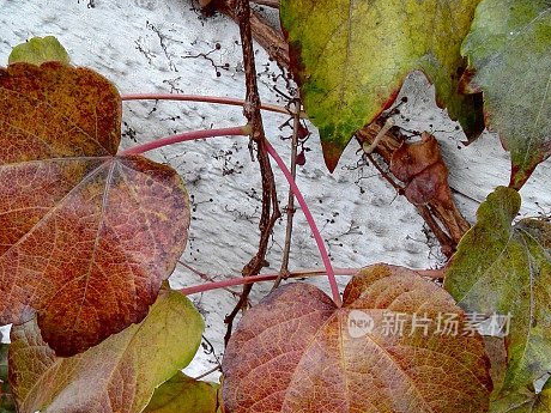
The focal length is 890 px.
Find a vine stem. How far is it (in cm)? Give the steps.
Pixel: (289, 277)
Opposite edges: (179, 291), (442, 269)
Span in the image = sqrt((442 - 179)**2 + (291 - 269)**2) = 264 px
Physical span ~ 10.7 cm
Distance from the camera = focal length * physical span / span in the image = 890 * 10.7 / 264 = 36.1 cm
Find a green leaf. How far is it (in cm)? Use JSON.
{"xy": [98, 384], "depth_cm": 34.6}
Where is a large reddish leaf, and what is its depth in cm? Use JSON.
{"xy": [37, 202], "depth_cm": 30.3}
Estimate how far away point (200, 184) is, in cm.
45.4
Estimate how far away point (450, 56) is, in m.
0.303
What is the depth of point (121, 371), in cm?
34.3
